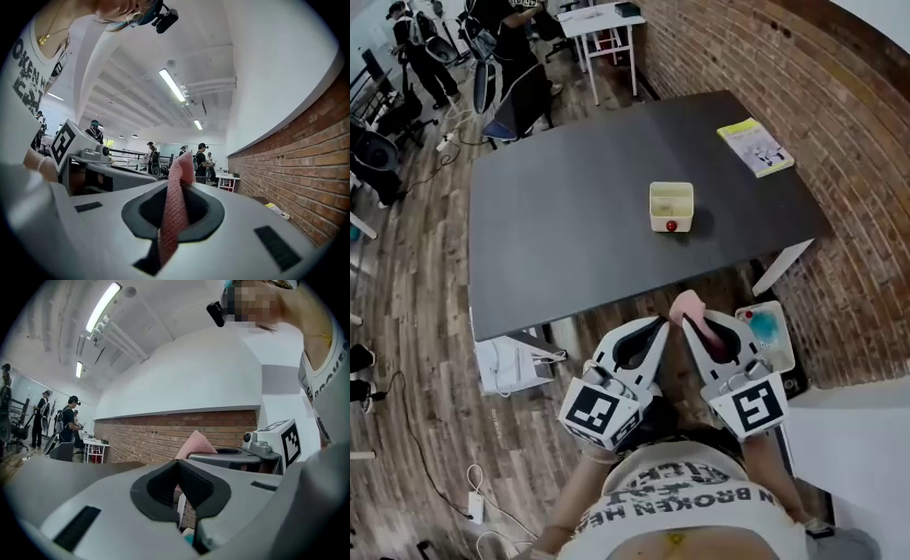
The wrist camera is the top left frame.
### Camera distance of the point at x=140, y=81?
around 2.454m

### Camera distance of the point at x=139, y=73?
around 2.009m

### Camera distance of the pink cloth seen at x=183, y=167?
around 0.100m

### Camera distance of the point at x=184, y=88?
around 1.938m

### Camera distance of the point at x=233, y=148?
around 2.282m

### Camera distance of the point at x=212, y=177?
around 3.038m

